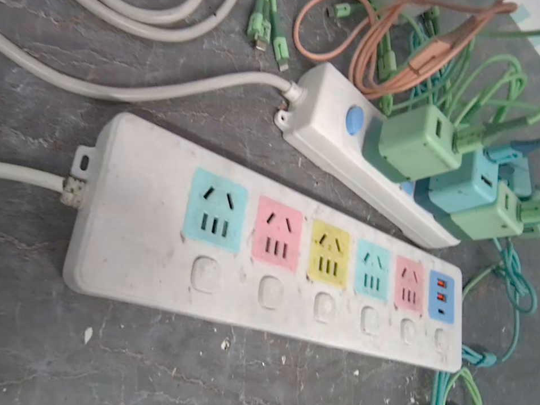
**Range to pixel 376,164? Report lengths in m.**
0.280

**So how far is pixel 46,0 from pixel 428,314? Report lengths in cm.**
30.7

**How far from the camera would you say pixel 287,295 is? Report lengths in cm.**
21.3

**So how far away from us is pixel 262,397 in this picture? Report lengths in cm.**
22.6

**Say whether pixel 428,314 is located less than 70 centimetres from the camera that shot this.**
Yes.

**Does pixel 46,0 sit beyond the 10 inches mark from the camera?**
No.

